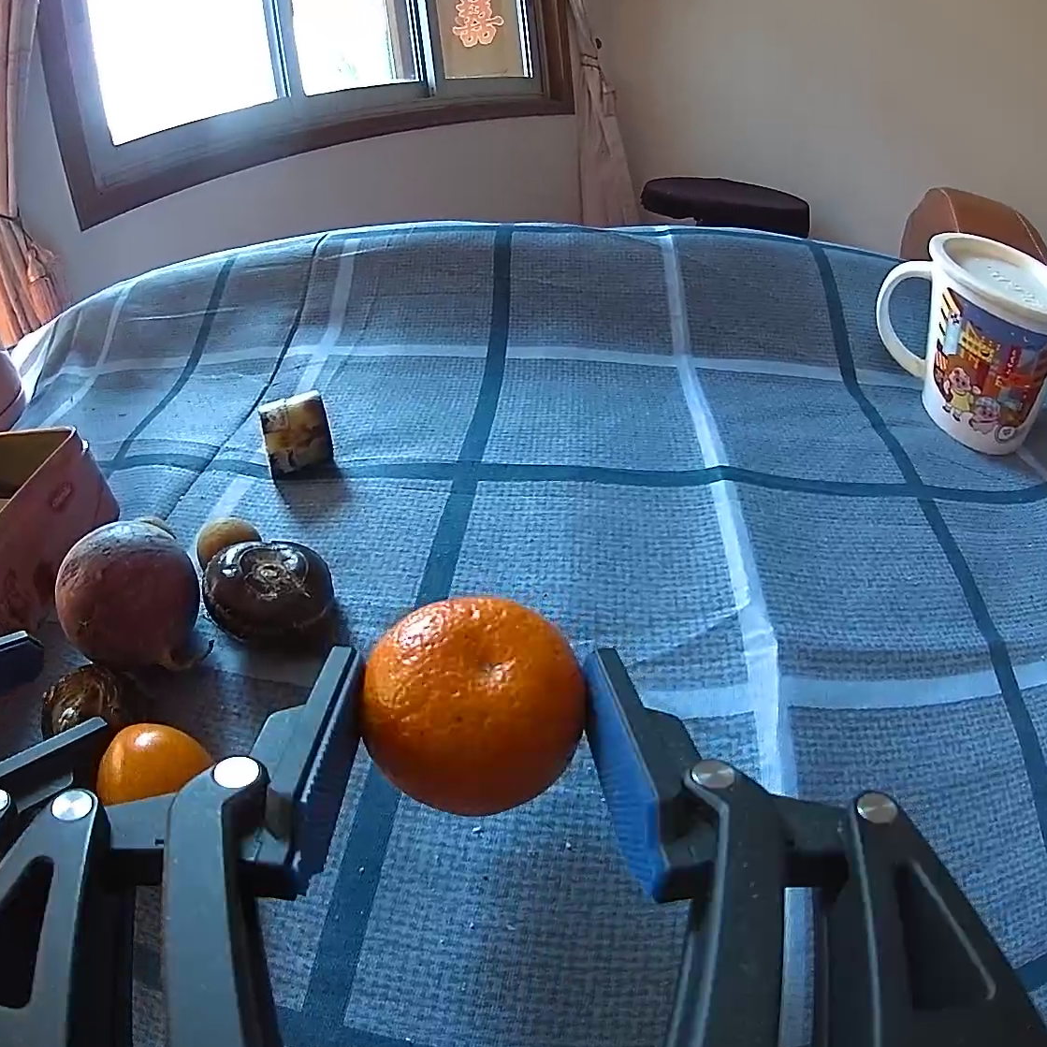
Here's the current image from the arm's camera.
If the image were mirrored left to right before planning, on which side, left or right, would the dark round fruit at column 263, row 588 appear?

right

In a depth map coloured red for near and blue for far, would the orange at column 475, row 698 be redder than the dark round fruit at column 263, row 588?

yes

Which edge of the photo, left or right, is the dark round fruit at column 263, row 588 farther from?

right

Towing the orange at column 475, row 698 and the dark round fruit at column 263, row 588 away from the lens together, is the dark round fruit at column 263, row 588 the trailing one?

no

